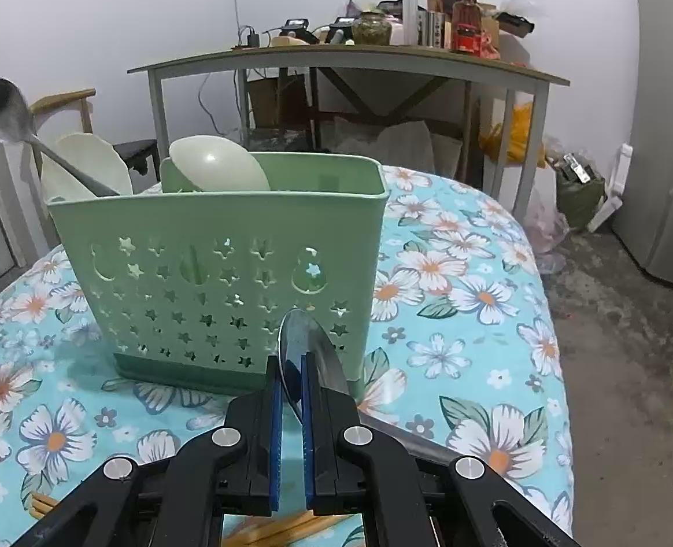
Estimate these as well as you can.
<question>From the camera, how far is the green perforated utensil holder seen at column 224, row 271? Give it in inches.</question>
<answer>7 inches.</answer>
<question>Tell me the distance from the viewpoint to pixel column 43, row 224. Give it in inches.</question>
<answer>43 inches.</answer>
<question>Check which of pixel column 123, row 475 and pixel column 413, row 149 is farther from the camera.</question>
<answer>Pixel column 413, row 149.</answer>
